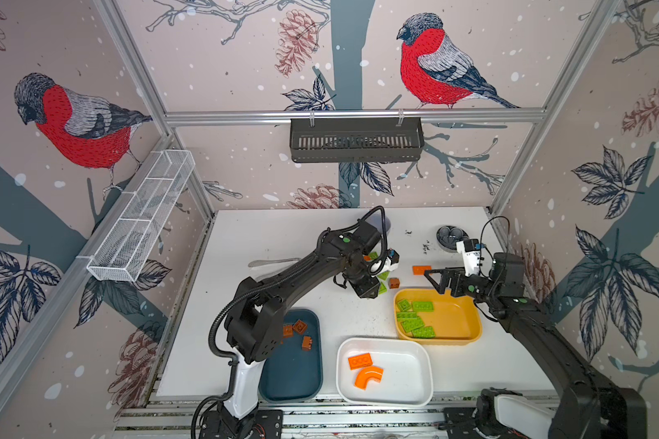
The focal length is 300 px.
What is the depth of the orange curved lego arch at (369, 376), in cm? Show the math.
Endpoints: (354, 382), (384, 370)
True span ≈ 8.9 cm
Span in the image = √((384 - 354)² + (382 - 370)²) = 32 px
Depth = focal length × true span / span in the image = 300 × 8.9 / 32 = 83.4 cm
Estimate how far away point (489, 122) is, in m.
1.01
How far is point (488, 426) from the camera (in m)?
0.68
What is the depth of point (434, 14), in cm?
79.6
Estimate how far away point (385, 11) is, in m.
0.79
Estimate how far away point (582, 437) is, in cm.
40.3
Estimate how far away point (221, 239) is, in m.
1.19
